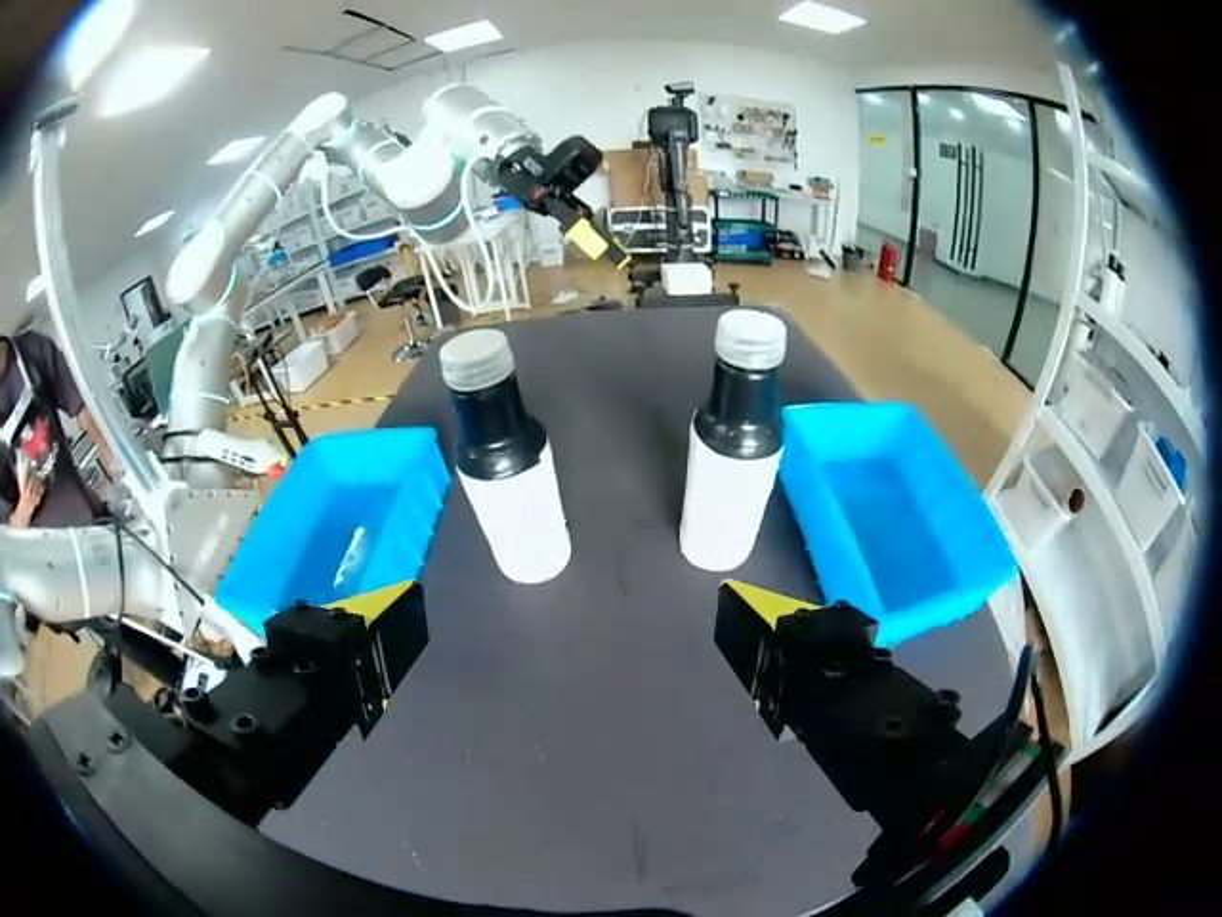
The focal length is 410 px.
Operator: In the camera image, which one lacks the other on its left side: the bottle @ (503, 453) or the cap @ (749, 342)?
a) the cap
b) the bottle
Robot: b
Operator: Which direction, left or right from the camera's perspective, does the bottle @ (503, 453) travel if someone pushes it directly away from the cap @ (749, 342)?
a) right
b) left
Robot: b
